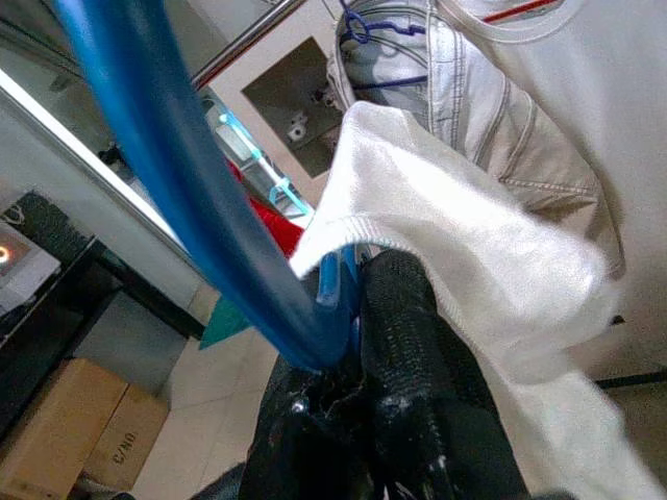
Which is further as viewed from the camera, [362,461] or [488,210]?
[488,210]

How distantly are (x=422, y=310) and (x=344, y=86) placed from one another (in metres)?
0.527

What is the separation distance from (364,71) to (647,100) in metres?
0.319

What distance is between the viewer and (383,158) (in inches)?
5.36

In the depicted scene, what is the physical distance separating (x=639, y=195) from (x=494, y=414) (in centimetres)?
52.1

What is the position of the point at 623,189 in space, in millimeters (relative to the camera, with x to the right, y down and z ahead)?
(333, -64, 481)

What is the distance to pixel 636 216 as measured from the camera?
18.90 inches

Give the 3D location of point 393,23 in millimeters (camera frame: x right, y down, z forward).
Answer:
(69, -255, 484)

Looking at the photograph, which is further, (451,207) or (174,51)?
(451,207)

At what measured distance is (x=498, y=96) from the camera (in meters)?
0.433

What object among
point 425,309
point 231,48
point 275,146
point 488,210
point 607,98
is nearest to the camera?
point 425,309

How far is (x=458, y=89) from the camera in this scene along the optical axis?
0.434m

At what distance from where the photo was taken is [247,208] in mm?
56

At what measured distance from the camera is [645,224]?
47.4 centimetres

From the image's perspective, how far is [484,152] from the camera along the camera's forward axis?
0.458 m

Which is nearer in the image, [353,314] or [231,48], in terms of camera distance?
[353,314]

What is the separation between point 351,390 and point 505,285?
67 millimetres

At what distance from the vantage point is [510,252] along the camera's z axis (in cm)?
11.4

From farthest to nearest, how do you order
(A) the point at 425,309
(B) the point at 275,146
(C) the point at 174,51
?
(B) the point at 275,146, (A) the point at 425,309, (C) the point at 174,51

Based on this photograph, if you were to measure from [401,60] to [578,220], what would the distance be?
0.309 m

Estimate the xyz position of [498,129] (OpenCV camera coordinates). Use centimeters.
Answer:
(17.6, -12.3, 45.0)

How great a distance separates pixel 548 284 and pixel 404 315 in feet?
0.215

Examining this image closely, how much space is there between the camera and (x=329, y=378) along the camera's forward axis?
0.061 m
